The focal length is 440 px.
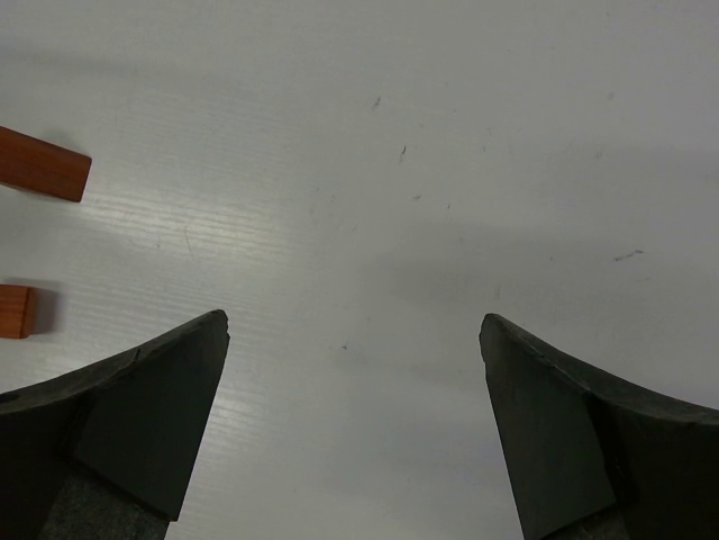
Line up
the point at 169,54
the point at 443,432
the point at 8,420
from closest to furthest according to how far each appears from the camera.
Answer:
the point at 8,420
the point at 443,432
the point at 169,54

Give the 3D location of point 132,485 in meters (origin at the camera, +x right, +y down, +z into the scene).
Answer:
(-0.050, 0.046, 0.092)

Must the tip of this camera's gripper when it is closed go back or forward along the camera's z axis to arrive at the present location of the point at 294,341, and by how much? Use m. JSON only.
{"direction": "forward", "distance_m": 0.112}

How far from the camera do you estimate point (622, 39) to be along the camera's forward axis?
0.909 ft

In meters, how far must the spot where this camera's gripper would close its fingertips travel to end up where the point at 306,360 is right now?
0.12

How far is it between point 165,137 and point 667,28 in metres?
0.32

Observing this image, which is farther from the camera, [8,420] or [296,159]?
[296,159]

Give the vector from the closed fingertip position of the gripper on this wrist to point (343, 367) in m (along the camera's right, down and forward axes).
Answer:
(-0.010, 0.040, 0.111)

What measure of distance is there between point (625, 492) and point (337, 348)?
20.4 cm

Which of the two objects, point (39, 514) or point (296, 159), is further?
point (296, 159)

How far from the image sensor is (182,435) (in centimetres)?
11.6

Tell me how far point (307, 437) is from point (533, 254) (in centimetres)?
17.2

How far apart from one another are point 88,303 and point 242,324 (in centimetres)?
9.5

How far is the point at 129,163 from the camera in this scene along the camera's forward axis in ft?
0.89

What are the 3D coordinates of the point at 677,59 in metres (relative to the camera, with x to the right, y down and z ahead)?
(0.195, -0.132, 0.276)

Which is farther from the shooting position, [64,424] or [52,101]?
[52,101]

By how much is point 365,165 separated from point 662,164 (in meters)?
0.18

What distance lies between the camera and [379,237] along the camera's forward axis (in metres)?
0.27

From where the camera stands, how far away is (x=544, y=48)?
10.89 inches

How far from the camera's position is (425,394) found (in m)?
0.26

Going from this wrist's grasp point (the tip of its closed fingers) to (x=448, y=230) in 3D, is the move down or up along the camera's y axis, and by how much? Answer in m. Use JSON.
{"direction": "up", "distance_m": 0.041}

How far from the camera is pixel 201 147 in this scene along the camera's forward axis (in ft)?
0.89

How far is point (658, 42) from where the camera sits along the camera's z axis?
0.908 feet

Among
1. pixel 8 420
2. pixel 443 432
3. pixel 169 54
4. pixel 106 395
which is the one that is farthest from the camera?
pixel 169 54

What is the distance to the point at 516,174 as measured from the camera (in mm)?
270

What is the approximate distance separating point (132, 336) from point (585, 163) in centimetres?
29.5

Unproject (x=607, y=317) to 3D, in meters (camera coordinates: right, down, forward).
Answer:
(0.142, 0.030, 0.262)
